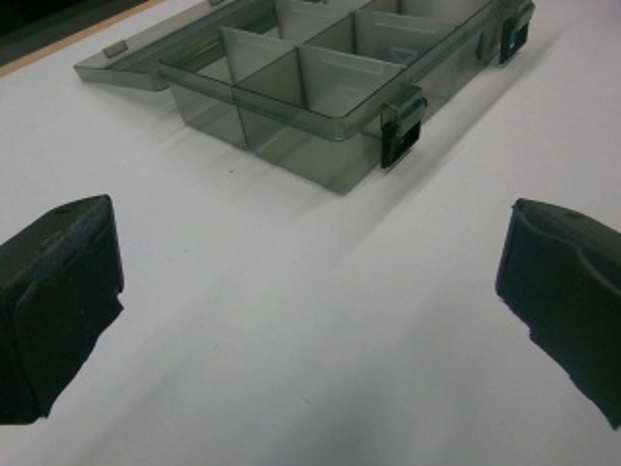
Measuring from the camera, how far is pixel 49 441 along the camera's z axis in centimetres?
12.8

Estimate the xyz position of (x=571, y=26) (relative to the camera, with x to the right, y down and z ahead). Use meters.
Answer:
(0.171, -0.136, 0.288)

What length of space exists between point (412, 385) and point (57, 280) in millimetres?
104

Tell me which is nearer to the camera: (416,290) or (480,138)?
(416,290)

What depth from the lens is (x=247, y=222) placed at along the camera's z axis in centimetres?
19.0

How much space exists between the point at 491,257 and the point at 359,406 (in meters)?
0.076

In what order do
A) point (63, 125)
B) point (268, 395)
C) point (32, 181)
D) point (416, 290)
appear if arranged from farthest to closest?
point (63, 125) > point (32, 181) > point (416, 290) > point (268, 395)

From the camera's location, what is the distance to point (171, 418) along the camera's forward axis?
0.428 ft

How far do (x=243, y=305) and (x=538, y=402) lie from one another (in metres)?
0.099

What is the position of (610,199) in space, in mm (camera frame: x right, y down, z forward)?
(120, -14, 177)

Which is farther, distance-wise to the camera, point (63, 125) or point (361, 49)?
point (63, 125)

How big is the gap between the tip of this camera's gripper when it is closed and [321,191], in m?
0.093

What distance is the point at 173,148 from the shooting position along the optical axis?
0.241 metres

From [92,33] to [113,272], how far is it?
43.1cm

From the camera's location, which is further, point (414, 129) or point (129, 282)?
point (414, 129)

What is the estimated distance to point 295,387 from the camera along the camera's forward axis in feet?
0.439

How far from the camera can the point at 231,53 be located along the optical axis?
0.841 ft

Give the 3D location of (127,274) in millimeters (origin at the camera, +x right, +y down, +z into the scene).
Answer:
(-79, 18, 175)

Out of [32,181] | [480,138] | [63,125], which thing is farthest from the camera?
[63,125]

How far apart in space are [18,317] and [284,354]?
94 mm

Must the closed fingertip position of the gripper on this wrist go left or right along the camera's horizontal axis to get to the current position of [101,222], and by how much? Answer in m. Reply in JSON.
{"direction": "left", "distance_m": 0.040}

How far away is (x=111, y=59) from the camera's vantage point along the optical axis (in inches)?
13.28

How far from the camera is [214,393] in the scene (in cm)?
13.5

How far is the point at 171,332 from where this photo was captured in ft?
0.501

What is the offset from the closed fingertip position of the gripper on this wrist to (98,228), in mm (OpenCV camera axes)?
(-40, 4, -25)

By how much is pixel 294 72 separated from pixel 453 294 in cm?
14.2

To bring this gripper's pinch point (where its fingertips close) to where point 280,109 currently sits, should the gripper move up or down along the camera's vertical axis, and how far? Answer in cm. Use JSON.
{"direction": "up", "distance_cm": 4.8}
